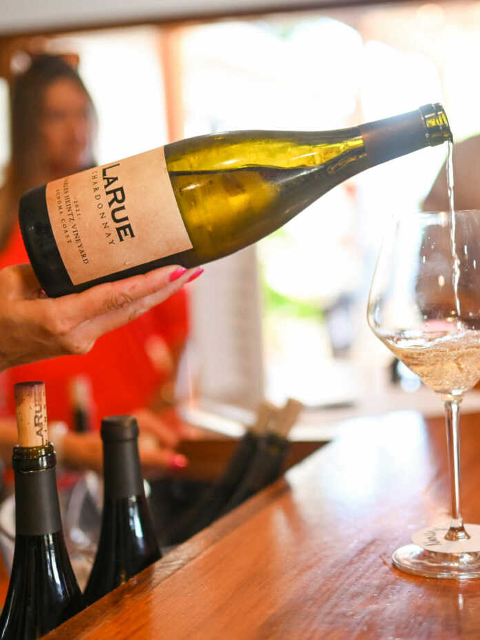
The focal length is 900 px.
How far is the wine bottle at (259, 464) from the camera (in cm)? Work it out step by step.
Edge pixels: (265, 403), (226, 513)
Real size ≈ 12.4 cm
Size in pixels = √((265 − 226)² + (513 − 403)²) = 117 px
Depth = focal length × real size ÷ size in pixels = 900 × 12.4 ÷ 117 = 95.4 cm
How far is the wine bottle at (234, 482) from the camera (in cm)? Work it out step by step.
Edge pixels: (275, 418), (166, 536)
Real size ≈ 17.4 cm
Size in pixels = √((275 − 166)² + (536 − 418)²) = 161 px
Depth = focal length × real size ÷ size in pixels = 900 × 17.4 ÷ 161 = 97.3 cm
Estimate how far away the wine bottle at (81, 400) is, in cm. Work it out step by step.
Edge pixels: (79, 375), (83, 433)
Real size ≈ 9.9 cm
Size in pixels = √((83 − 79)² + (433 − 375)²) = 58 px
Depth = focal length × real size ÷ size in pixels = 900 × 9.9 ÷ 58 = 153.6 cm
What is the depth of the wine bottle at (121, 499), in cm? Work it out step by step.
Edge pixels: (116, 415), (97, 600)
Real size ≈ 15.2 cm
Size in pixels = √((116 − 97)² + (600 − 415)²) = 186 px
Depth = focal length × real size ÷ size in pixels = 900 × 15.2 ÷ 186 = 73.5 cm
